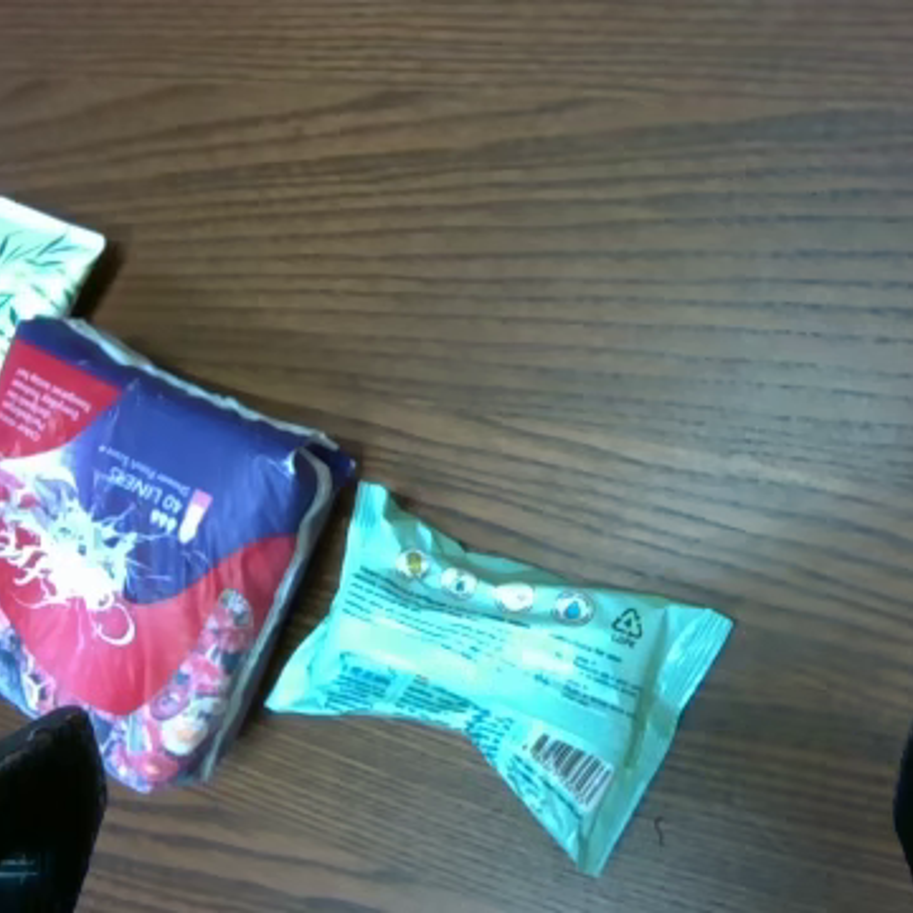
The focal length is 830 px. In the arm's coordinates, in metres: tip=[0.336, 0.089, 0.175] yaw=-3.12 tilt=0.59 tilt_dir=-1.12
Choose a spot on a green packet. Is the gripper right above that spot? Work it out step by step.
Green packet: pixel (493, 650)
Spot straight below the gripper: (640, 623)
Offset right in the image ~ -0.044 m
Offset up in the image ~ -0.008 m
Image right, in the arm's axes = (cos(yaw), sin(yaw)) = (cos(-3.12), sin(-3.12)) = (-1.000, -0.022)
Image up, in the arm's axes = (-sin(yaw), cos(yaw)) = (0.022, -1.000)
Move = offset right * image right + offset up * image up = -0.044 * (-1.000, -0.022) + (-0.008) * (0.022, -1.000) = (0.044, 0.009) m
Goal = tip + move = (0.336, 0.089) + (0.044, 0.009) = (0.380, 0.098) m
Length of the move = sqrt(0.044**2 + 0.009**2) = 0.045 m
Lined up (within 0.02 m)? 0.045 >= 0.02, so no
